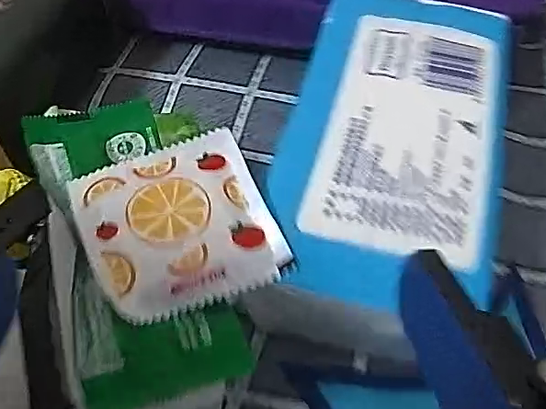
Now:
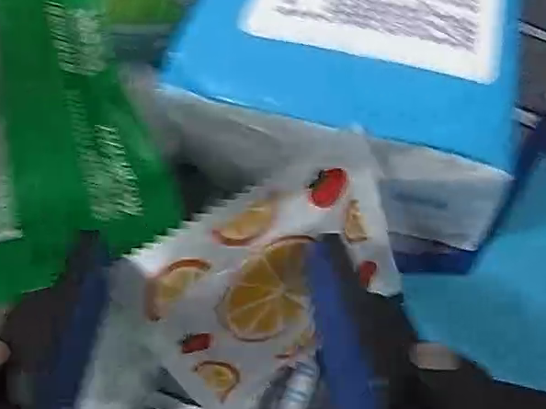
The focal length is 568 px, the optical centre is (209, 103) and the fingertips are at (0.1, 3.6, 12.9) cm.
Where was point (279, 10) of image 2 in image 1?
[324, 211]
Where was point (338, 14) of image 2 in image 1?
[366, 216]
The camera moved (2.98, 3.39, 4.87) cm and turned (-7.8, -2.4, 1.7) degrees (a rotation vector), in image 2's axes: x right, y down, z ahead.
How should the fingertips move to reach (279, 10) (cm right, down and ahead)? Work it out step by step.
Same point in image 1: (324, 211)
Lens distortion: small
Corrected for the turn = (324, 211) rotated by (7.8, 2.4, -1.7) degrees = (349, 129)
Disparity in y = 129 - 10 = 119 px
Pixels from centre = 129 - 103 = 26 px
Depth = (focal length * move down - pixels from centre * move ahead) / disparity = (568 * 3.39 - 26 * 4.87) / 119 = (1925.52 - 126.62) / 119 = 1798.9 / 119 = 15.1 cm
Right of the camera = (x - centre x) * depth / focal length = (279 - 209) * 15.1 / 568 = 1.9 cm
Down from the camera = (y - centre y) * depth / focal length = (10 - 103) * 15.1 / 568 = -2.5 cm
From the fingertips = (right, down, depth) - fingertips = (1.9, -2.5, 15.1) - (0.1, 3.6, 12.9) = (1.8, -6.1, 2.2) cm
Between the fingers? no
